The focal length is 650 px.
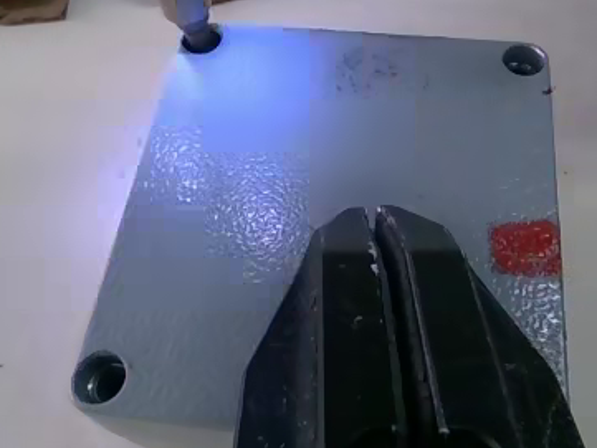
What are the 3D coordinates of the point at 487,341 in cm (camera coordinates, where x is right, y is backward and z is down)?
(1.9, -6.7, 1.2)

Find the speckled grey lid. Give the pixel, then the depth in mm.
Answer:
(328, 197), 106 mm

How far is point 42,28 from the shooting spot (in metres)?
0.203

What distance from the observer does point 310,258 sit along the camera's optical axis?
0.299ft

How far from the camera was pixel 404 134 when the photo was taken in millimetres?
114

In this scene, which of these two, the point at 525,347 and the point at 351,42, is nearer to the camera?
the point at 525,347

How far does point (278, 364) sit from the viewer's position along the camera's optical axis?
0.069 metres

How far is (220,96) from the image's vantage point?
0.118 meters

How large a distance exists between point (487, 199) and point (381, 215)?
1.9cm

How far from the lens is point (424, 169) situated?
11.1cm

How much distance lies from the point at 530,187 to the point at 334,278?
44 millimetres

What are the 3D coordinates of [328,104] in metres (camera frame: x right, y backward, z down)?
(0.005, -0.117, -0.022)

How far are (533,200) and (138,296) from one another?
6.5 centimetres

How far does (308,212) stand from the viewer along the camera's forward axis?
0.105 m

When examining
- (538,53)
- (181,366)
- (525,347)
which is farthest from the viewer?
(538,53)

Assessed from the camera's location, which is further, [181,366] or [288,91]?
[288,91]

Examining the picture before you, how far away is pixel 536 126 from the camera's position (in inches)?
4.40
